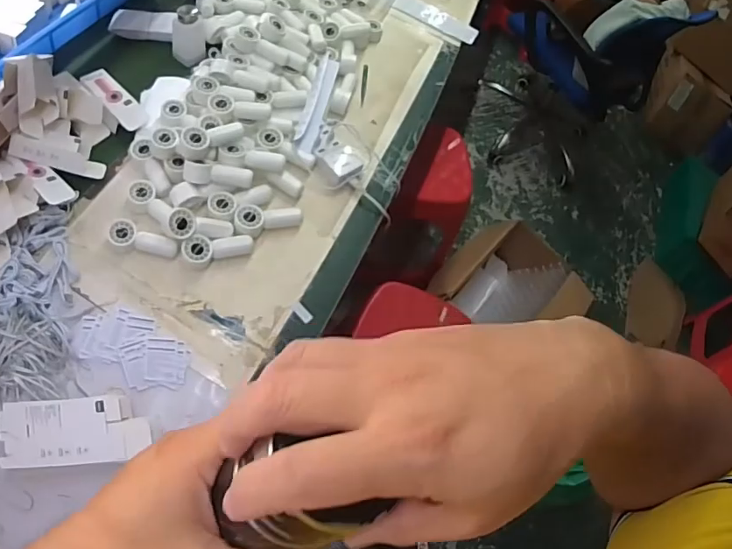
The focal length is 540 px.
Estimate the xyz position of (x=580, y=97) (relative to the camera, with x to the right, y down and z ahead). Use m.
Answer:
(0.768, -0.560, 1.678)

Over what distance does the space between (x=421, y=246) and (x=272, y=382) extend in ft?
5.168

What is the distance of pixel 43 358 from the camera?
25.63 inches

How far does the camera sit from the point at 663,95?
7.422 feet

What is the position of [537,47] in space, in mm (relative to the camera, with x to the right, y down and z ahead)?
(648, -758, 1717)

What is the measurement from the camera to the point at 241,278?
810 mm

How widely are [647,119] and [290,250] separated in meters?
2.186

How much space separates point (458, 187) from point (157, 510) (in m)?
1.240

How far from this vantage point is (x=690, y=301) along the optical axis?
2.014 metres

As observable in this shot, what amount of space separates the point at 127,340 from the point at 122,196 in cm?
24.8

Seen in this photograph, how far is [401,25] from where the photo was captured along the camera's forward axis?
1.185 metres

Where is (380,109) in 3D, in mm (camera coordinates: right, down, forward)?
(37, -326, 1046)

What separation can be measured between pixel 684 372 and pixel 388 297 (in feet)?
3.005

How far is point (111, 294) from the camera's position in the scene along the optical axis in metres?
0.733

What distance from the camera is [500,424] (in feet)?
0.589

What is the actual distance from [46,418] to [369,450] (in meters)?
0.589

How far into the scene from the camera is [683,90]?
7.199ft

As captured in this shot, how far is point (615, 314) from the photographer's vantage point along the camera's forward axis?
1851 mm
